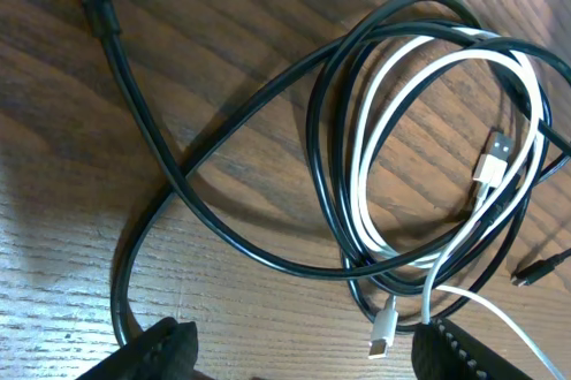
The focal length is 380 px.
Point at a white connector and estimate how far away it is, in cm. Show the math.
Location: (387, 317)
Endpoints: (378, 357), (390, 296)
Size in pixels = sqrt((390 - 378)^2 + (357 - 296)^2) = 62 px
True size ≈ 2.8 cm
Distance = focal length * true size / size in pixels = 380 * 2.8 / 62 = 17.2 cm
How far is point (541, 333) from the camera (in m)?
0.292
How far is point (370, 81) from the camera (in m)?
0.144
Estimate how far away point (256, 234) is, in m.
0.138
